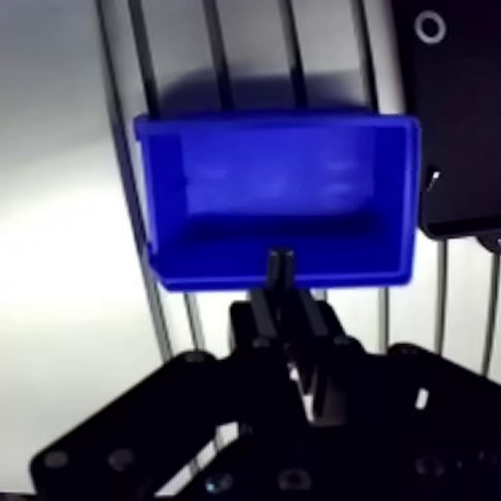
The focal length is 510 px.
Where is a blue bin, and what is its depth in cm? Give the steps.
Position in the image: (360, 263)
Opposite edges: (143, 203), (419, 197)
Apparent size = √((419 - 143)² + (203 - 197)²) = 276 px
Real size ≈ 17.2 cm
Distance = focal length × real size / apparent size = 510 × 17.2 / 276 = 31.8 cm
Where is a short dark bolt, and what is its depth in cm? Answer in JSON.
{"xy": [281, 263], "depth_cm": 17.3}
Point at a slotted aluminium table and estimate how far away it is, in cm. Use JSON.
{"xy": [415, 309], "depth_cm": 37.7}
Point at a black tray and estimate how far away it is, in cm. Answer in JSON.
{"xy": [492, 132], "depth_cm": 31.7}
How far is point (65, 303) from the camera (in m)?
0.39
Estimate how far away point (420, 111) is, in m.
0.32
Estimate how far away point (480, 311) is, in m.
0.37
